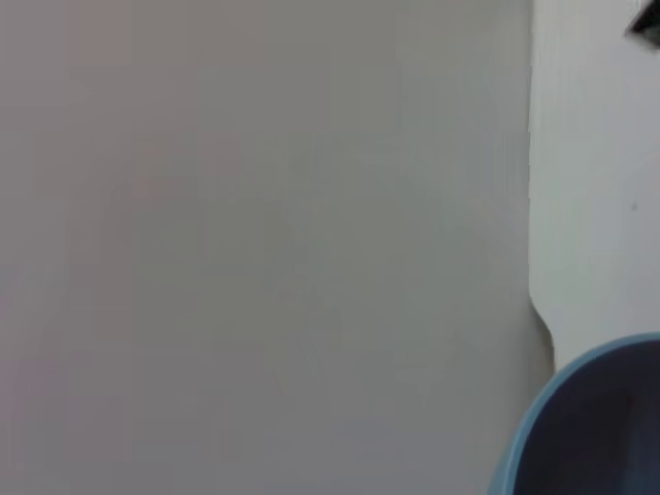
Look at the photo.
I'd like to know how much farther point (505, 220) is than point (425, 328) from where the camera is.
Around 0.089 m, I think.
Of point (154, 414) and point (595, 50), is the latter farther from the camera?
Yes.
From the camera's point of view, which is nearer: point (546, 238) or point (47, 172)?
That would be point (47, 172).
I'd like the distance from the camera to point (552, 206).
The depth is 0.544 m.
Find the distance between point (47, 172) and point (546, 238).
My estimate is 0.389 m.
